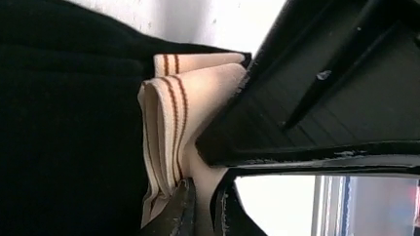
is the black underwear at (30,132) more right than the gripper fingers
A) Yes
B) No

B

